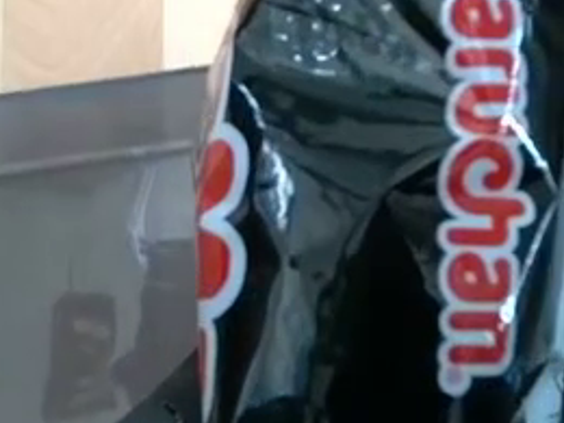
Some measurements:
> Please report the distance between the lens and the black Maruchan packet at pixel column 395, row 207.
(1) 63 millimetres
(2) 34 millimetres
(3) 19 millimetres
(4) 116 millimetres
(1) 63 millimetres
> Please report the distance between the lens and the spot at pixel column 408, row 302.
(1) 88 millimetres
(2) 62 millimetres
(2) 62 millimetres
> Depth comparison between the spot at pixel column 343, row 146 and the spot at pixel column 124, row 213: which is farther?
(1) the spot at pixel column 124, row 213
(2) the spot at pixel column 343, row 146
(1) the spot at pixel column 124, row 213
